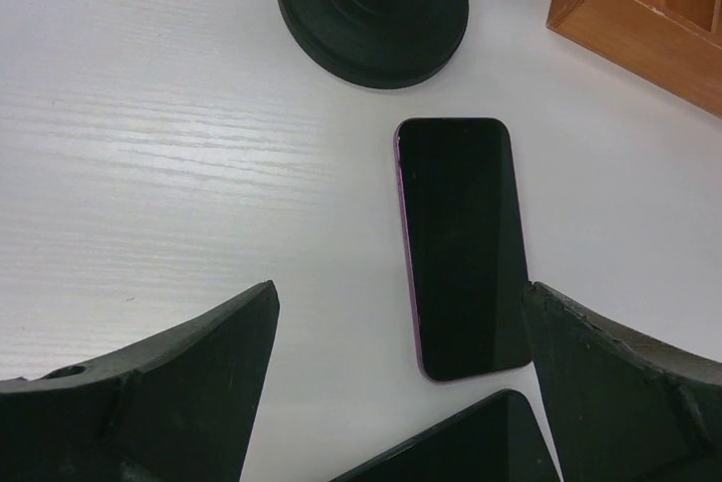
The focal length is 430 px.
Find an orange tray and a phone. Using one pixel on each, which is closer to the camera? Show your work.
Orange tray: pixel (683, 85), depth ≈ 30.4 cm
Phone: pixel (462, 246), depth ≈ 24.5 cm
Comparison: 24.5 < 30.4
Closer: phone
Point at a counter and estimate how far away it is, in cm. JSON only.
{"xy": [131, 151], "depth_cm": 21.0}
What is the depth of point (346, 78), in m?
0.242
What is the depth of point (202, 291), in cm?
21.1
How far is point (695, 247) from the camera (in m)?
0.302
